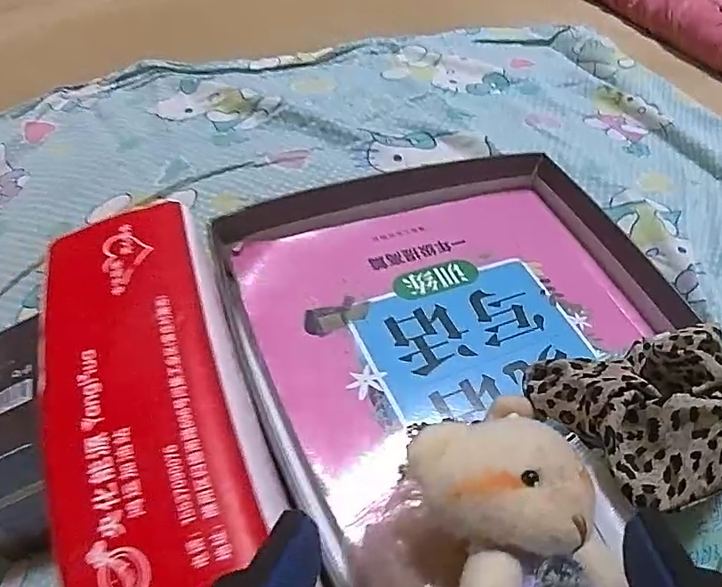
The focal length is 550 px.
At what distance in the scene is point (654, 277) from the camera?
285 mm

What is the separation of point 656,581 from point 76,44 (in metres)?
0.75

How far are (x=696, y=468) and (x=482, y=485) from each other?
7.7 centimetres

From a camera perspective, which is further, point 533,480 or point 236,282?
point 236,282

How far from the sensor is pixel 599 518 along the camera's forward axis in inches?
6.15

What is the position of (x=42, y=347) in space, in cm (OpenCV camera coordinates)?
(-12.3, 1.5, 18.3)

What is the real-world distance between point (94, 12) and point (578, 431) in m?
0.82

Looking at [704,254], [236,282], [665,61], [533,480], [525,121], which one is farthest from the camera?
[665,61]

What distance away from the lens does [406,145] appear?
1.361ft

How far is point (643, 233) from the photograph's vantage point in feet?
1.12

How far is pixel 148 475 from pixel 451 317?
18.6 cm

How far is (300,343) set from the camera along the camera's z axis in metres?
0.27

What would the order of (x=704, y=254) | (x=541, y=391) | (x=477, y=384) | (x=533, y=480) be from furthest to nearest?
(x=704, y=254) → (x=477, y=384) → (x=541, y=391) → (x=533, y=480)

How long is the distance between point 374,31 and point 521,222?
0.35 m

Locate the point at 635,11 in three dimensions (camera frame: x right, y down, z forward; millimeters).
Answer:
(376, -442, 664)

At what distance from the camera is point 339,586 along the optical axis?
0.17m

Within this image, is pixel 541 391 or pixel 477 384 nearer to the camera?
pixel 541 391

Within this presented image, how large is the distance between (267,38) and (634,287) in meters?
0.46

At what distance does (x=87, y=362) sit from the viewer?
17.6 centimetres

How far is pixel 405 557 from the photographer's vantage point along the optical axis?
160mm

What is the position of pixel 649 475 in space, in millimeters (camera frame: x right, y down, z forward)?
(95, 59, 155)

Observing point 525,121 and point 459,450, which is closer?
point 459,450

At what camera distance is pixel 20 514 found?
0.19 m
